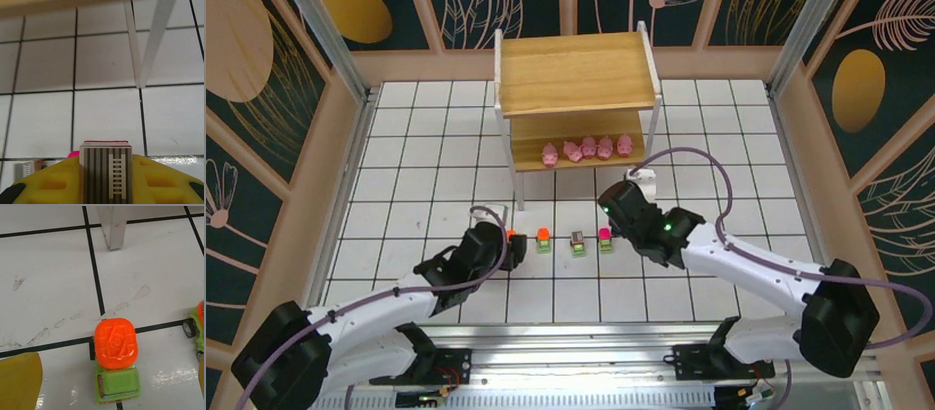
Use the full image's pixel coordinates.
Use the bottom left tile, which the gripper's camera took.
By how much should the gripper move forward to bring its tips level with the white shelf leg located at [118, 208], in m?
0.091
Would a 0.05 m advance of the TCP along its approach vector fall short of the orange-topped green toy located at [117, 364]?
No.
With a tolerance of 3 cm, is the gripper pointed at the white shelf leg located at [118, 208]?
No.
